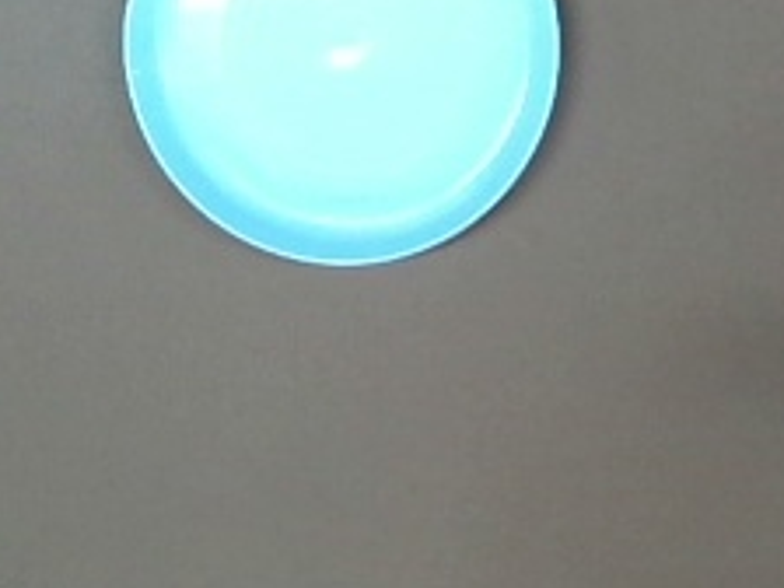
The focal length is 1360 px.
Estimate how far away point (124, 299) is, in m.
0.608
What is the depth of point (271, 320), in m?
0.607
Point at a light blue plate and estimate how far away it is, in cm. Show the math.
Location: (341, 5)
Edges: (124, 45), (558, 45)
Span in pixels = 558 − 124 = 434 px
True span ≈ 18.7 cm
Depth = focal length × true span ÷ span in pixels = 1360 × 18.7 ÷ 434 = 58.6 cm
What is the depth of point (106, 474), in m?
0.617
